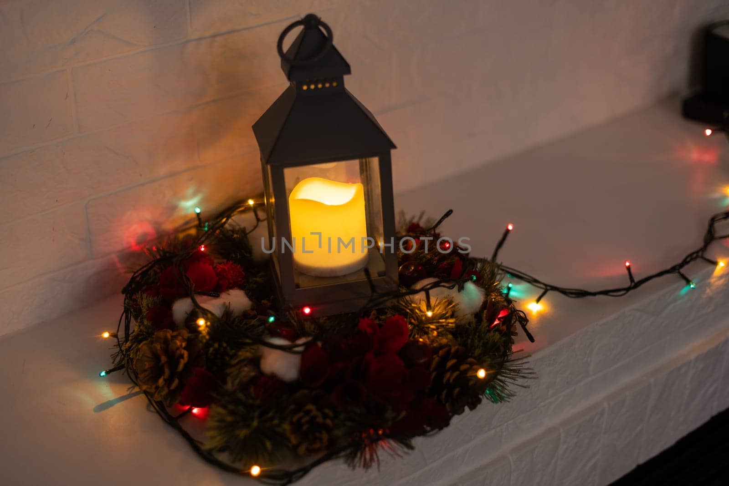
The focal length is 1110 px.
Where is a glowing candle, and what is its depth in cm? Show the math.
Pixel: (331, 224)
Opposite edges: (322, 178), (333, 275)
Apparent size = sqrt((333 - 322)^2 + (275 - 178)^2) = 98 px
Actual size: about 7.7 cm
Depth = focal length * actual size / apparent size = 1110 * 7.7 / 98 = 87.2 cm
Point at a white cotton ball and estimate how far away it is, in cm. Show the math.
Pixel: (212, 304)
Opposite edges: (172, 311), (249, 299)
Apparent size = sqrt((249 - 172)^2 + (311 - 299)^2) = 78 px
Actual size: about 6.3 cm
Depth = focal length * actual size / apparent size = 1110 * 6.3 / 78 = 89.7 cm
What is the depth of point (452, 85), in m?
1.169
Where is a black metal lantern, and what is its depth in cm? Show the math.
Pixel: (325, 182)
Opposite edges: (308, 16), (341, 311)
Apparent size = sqrt((341 - 308)^2 + (311 - 16)^2) = 297 px
Actual size: about 23.2 cm
Depth = focal length * actual size / apparent size = 1110 * 23.2 / 297 = 86.7 cm
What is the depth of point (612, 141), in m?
1.293
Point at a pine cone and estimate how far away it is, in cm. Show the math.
Pixel: (167, 364)
Opposite edges: (150, 393), (186, 330)
Apparent size = sqrt((186 - 150)^2 + (393 - 330)^2) = 73 px
Actual size: about 5.6 cm
Depth = focal length * actual size / apparent size = 1110 * 5.6 / 73 = 85.2 cm
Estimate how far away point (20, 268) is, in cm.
96.5
